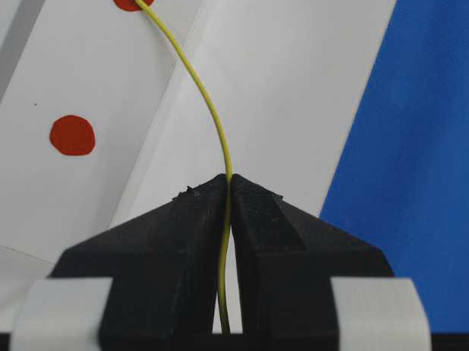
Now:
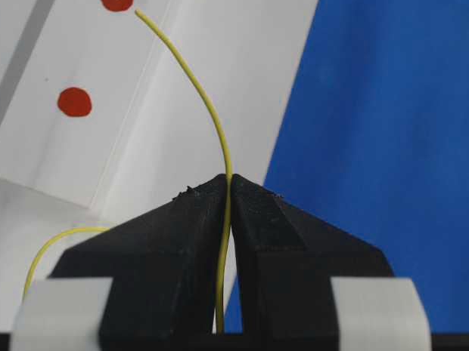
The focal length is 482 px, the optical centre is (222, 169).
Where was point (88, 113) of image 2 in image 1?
[89, 151]
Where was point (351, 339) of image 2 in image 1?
on the gripper
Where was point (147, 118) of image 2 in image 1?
[167, 149]
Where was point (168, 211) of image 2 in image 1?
on the gripper
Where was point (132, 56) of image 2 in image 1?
[150, 73]
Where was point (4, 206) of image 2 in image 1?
out of view
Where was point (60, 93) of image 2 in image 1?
[54, 122]
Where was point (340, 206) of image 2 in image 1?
[402, 261]
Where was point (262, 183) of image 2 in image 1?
hidden
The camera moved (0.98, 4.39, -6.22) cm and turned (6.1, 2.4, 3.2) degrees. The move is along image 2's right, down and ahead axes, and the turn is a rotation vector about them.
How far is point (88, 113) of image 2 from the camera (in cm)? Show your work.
In image 1: (89, 151)
Lens distortion: small
Corrected for the turn = (89, 151) rotated by (-6.1, -2.4, -3.2) degrees = (67, 211)
Parallax in y = 211 - 113 = 98 px
Pixels from centre = 211 - 169 = 42 px
Depth = (focal length · move down - pixels from centre · move ahead) / parallax = (482 · 4.39 - 42 · (-6.22)) / 98 = (2115.98 - (-261.24)) / 98 = 2377.22 / 98 = 24.3 cm
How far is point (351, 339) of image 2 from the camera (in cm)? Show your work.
In image 1: it moves with the camera, so can't triangulate
Depth ≈ 6.3 cm
